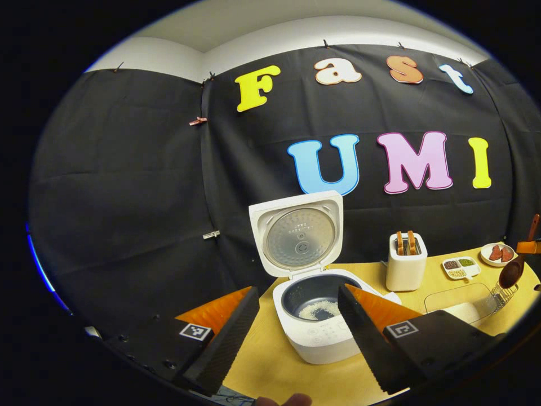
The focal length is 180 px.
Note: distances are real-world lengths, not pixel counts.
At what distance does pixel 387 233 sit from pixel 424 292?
37.4cm

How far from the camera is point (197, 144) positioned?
95.7 cm

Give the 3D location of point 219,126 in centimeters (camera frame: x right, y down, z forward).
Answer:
(-31.2, -50.6, 95.0)

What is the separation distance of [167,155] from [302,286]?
0.892 meters

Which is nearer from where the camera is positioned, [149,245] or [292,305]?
[292,305]

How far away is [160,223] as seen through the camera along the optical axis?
73.5 cm

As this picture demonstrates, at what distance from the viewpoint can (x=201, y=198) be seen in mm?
958

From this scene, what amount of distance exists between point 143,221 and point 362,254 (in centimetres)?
102.9

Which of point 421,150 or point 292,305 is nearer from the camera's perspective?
point 292,305

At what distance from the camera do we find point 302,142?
793 mm

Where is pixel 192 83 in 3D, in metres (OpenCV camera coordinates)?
(-0.572, -0.923, 0.891)

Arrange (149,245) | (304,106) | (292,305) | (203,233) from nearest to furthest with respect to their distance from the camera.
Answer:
(292,305) → (149,245) → (304,106) → (203,233)

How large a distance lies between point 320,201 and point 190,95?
1125 mm

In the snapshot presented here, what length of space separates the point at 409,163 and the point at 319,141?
0.428 meters

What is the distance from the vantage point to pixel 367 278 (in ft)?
1.881

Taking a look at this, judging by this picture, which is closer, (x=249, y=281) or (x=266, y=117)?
(x=266, y=117)

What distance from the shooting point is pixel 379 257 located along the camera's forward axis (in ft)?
2.342

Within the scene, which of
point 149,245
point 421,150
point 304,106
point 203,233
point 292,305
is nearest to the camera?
point 292,305

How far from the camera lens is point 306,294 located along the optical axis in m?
0.471

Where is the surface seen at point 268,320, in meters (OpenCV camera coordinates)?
(-0.020, 0.430, 0.470)

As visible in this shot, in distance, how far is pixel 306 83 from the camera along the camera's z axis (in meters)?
0.726

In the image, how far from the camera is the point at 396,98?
1.790ft

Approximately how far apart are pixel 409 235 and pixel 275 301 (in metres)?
0.482
